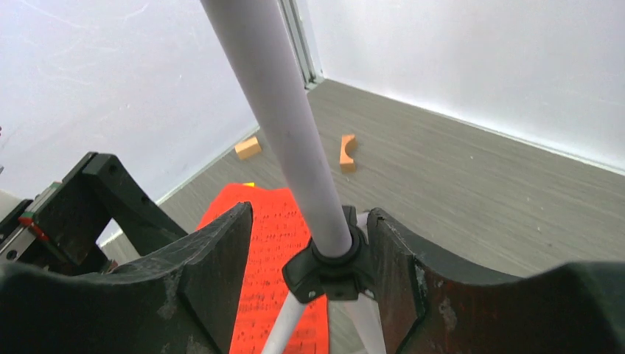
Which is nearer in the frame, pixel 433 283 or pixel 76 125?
pixel 433 283

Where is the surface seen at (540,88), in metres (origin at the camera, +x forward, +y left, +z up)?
(0.476, -0.341, 0.134)

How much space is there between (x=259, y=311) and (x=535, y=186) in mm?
437

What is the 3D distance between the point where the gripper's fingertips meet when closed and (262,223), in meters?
0.392

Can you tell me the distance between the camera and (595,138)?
0.463 m

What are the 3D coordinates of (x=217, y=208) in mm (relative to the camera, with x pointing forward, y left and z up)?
(588, 178, -56)

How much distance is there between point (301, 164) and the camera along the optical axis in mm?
122

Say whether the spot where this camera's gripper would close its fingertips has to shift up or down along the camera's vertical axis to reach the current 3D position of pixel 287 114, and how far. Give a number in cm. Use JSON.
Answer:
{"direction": "up", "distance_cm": 3.8}

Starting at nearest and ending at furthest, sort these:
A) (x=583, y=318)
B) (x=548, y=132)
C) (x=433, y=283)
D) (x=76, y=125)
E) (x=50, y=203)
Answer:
(x=583, y=318) → (x=433, y=283) → (x=50, y=203) → (x=548, y=132) → (x=76, y=125)

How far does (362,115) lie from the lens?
26.79 inches

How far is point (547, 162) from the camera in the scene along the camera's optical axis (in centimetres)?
48.7

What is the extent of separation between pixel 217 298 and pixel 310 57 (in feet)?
2.651

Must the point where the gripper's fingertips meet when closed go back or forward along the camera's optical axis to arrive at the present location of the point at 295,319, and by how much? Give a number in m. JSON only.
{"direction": "forward", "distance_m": 0.042}

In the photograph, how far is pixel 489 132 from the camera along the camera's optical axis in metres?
0.559

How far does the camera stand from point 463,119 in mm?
608

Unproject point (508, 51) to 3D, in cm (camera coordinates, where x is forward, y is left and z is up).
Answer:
(47.5, -29.2, 19.0)

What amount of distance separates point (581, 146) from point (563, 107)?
0.068 m

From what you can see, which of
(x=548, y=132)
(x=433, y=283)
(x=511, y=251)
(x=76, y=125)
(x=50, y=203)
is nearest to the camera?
(x=433, y=283)

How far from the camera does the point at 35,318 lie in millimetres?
39

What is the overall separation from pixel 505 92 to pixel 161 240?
0.545 m

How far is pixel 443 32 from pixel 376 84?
20.5 centimetres

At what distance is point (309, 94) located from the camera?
2.579ft

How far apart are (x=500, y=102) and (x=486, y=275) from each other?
22.06 inches

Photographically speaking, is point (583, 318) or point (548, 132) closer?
point (583, 318)

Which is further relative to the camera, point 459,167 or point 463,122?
point 463,122

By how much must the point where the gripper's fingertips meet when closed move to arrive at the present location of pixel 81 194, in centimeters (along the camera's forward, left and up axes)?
(5.8, 15.0, 0.6)

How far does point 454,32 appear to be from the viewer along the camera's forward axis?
51.7 cm
